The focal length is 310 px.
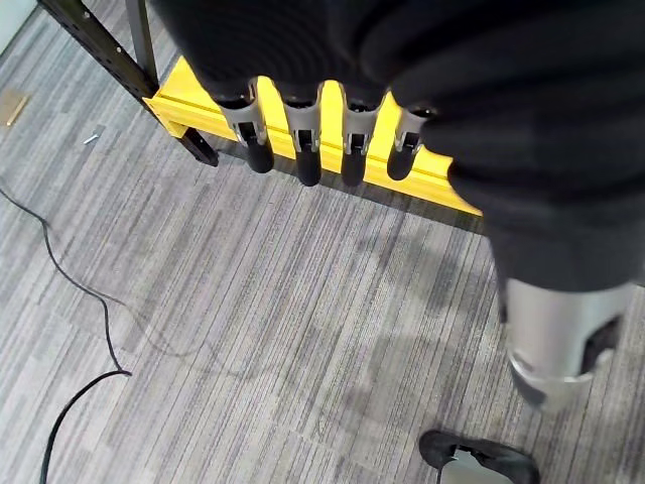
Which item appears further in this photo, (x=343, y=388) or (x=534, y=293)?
(x=343, y=388)

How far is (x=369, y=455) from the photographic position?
561 millimetres

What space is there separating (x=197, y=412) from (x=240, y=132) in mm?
647

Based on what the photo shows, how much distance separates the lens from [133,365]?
66.6 cm

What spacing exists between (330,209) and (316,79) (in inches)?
23.80

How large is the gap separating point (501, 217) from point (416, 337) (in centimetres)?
56.5

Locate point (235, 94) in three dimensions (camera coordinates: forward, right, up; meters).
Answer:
(0.096, -0.029, 0.050)

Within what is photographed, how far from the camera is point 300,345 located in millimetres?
624

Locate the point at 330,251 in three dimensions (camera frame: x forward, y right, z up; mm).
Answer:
(654, 0, 19)

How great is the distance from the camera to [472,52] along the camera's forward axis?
44 millimetres

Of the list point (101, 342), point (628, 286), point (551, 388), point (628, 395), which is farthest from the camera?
point (101, 342)

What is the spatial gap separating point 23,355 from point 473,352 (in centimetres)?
96.4

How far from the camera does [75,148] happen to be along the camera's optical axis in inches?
32.51

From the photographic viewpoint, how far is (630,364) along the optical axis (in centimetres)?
52.6

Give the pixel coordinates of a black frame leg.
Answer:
(111, 55)

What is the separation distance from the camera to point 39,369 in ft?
2.30

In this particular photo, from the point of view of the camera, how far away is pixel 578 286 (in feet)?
0.21
